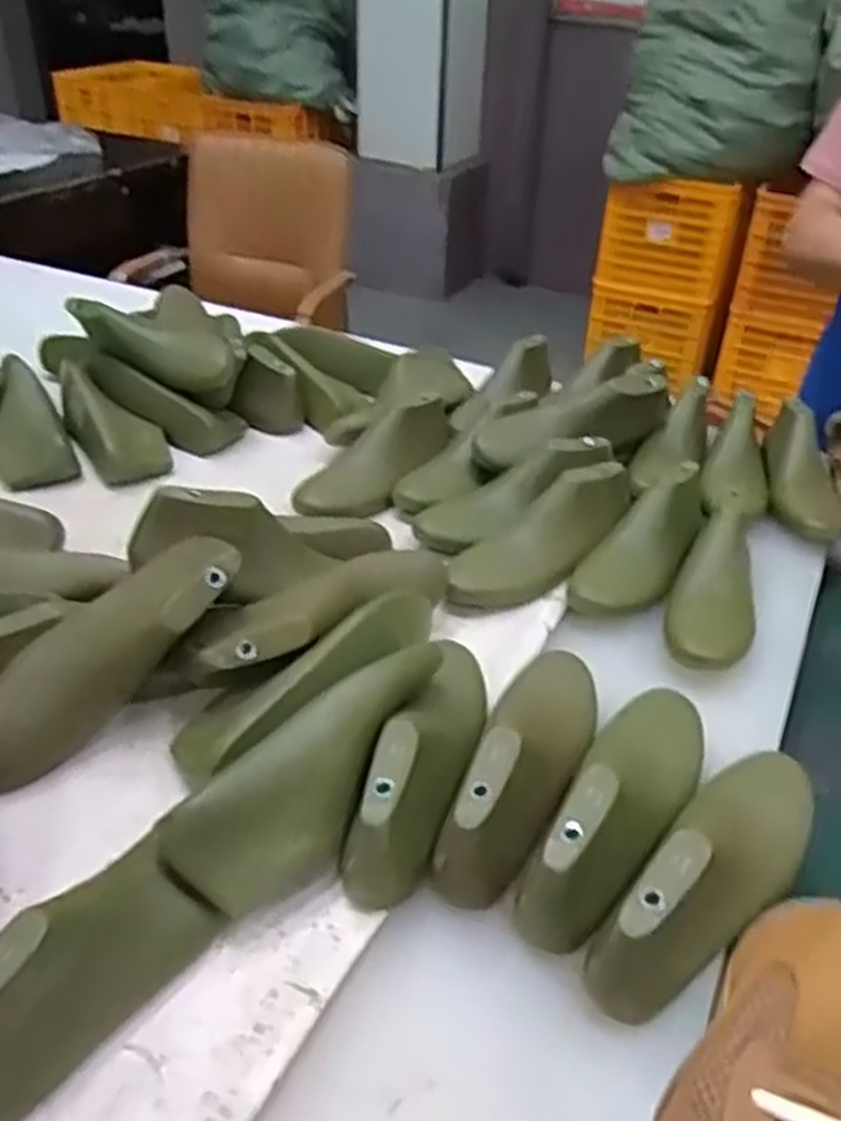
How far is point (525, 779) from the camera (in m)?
0.709
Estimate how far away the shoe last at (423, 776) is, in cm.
75.6
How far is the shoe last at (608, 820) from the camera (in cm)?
71.8
